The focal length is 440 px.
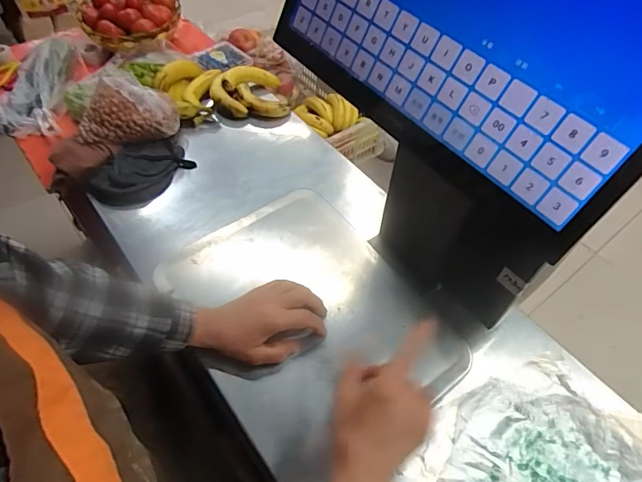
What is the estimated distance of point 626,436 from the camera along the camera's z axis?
0.586 m

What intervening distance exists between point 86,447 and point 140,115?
0.671 m

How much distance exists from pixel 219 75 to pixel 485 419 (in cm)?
87.3

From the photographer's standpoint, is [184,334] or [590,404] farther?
[590,404]

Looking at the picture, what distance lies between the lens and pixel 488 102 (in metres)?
0.348

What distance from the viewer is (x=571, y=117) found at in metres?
0.309

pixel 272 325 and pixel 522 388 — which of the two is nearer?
pixel 272 325

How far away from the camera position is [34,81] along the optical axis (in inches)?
40.30

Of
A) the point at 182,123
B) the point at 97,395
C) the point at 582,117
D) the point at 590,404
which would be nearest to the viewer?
the point at 582,117

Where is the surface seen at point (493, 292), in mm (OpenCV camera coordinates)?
(261, 78, 661)

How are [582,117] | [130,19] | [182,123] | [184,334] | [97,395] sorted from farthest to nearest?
[130,19]
[182,123]
[184,334]
[97,395]
[582,117]

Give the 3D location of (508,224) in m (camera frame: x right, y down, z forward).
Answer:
(0.266, -0.023, 0.619)

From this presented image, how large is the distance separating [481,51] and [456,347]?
14.91 inches

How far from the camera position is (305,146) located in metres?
0.931

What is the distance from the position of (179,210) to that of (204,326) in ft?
1.153

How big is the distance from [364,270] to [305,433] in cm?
24.4

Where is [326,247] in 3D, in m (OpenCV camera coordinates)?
(0.009, 0.010, 0.683)

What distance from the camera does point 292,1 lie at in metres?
0.478

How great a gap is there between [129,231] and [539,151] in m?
0.700

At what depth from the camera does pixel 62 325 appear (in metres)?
0.452

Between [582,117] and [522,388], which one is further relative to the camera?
[522,388]

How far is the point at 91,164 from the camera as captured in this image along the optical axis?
2.685 feet

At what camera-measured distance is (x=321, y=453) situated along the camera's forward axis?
50.2 cm
